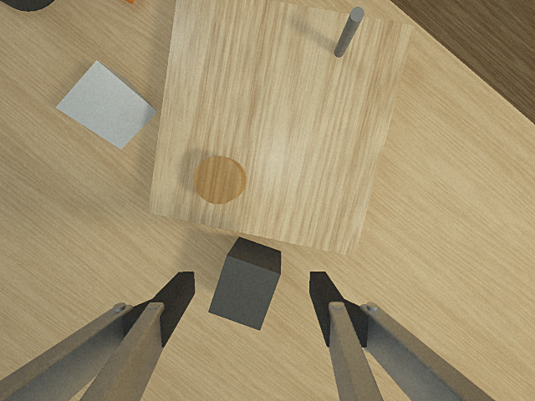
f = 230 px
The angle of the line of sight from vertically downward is 8 degrees.
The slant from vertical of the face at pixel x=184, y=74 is 90 degrees.
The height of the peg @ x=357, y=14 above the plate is 4.7 cm.
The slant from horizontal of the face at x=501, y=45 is 90 degrees.
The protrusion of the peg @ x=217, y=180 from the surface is 2.5 cm.
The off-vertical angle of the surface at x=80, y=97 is 49 degrees.
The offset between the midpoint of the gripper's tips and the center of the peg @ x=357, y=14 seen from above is 17.8 cm.
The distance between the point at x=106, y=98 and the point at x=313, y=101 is 19.2 cm.
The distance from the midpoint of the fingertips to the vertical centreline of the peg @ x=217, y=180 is 6.9 cm.
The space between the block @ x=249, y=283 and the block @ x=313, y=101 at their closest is 1.4 cm.
